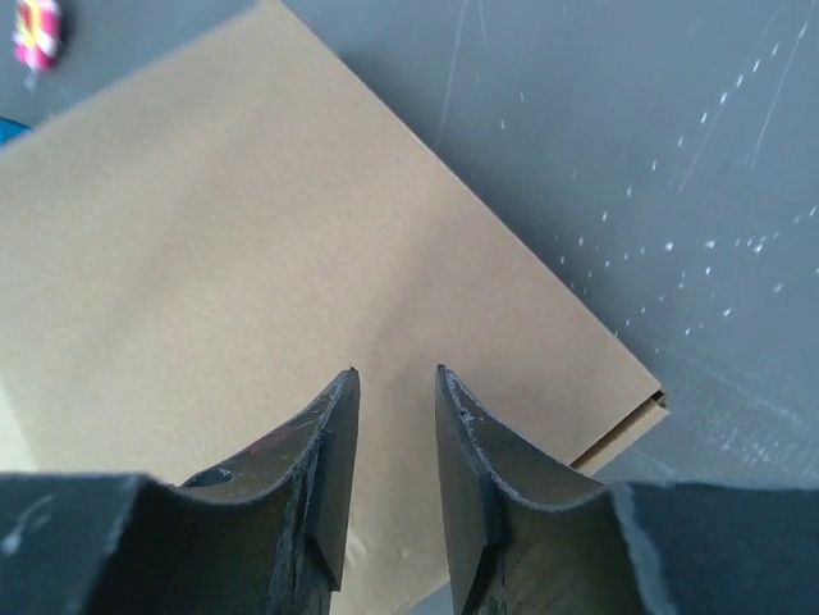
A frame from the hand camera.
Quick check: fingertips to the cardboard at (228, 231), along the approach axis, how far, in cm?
~6.9 cm
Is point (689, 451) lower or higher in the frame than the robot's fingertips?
lower
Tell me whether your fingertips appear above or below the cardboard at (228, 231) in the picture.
below
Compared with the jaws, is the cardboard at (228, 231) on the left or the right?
left
